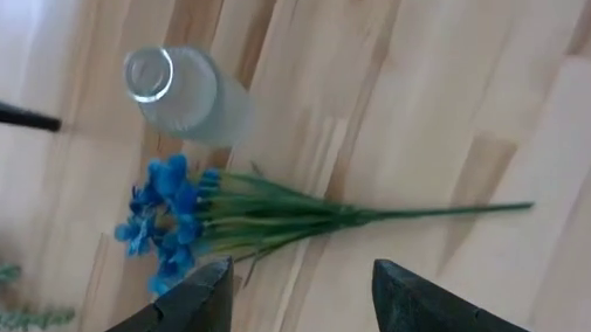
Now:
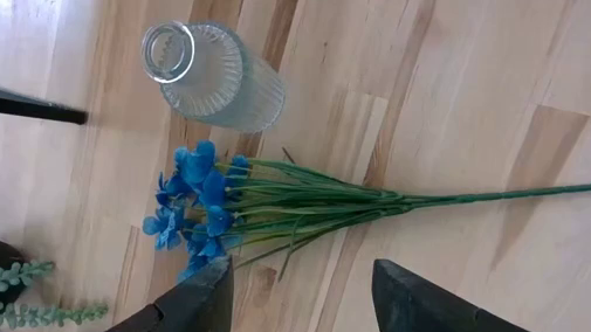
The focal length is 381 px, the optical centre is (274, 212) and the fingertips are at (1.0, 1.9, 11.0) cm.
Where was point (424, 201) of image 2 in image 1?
[379, 215]
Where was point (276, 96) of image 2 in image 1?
[246, 115]
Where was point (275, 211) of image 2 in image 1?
[243, 221]
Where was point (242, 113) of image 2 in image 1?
[214, 130]
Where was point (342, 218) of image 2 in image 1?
[305, 228]
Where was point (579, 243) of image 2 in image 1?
[510, 255]
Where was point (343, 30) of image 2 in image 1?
[309, 57]
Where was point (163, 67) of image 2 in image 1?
[143, 86]
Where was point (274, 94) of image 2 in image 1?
[244, 113]
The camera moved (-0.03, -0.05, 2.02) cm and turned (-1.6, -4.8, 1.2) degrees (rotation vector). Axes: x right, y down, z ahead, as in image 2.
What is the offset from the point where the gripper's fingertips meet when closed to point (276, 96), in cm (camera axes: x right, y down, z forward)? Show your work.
In image 1: (246, 115)
Lens distortion: small
Without the rotation = (246, 115) rotated by (1.6, 4.8, -1.2) degrees = (276, 104)
Disparity in y = 104 - 96 = 8 px, too small to triangulate
Estimated depth ~ 28.2 cm
Right of the camera = (x - centre x) * depth / focal length = (276 - 274) * 28.2 / 381 = 0.1 cm
Down from the camera = (y - centre y) * depth / focal length = (96 - 212) * 28.2 / 381 = -8.6 cm
From the fingertips = (right, down, depth) - fingertips = (0.1, -8.6, 28.2) - (1.0, 1.9, 11.0) = (-0.9, -10.5, 17.2) cm
If I closed now, would that point be between the fingertips? no
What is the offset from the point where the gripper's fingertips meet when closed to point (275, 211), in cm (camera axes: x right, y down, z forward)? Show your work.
In image 1: (243, 221)
Lens distortion: small
Without the rotation = (243, 221) rotated by (1.6, 4.8, -1.2) degrees = (275, 211)
Disparity in x = 275 - 275 = 0 px, too small to triangulate
Estimated depth ~ 27.9 cm
Right of the camera = (x - centre x) * depth / focal length = (275 - 274) * 27.9 / 381 = 0.1 cm
Down from the camera = (y - centre y) * depth / focal length = (211 - 212) * 27.9 / 381 = -0.1 cm
From the fingertips = (right, down, depth) - fingertips = (0.1, -0.1, 27.9) - (1.0, 1.9, 11.0) = (-0.9, -2.0, 16.9) cm
If I closed now, would that point be between the fingertips? no
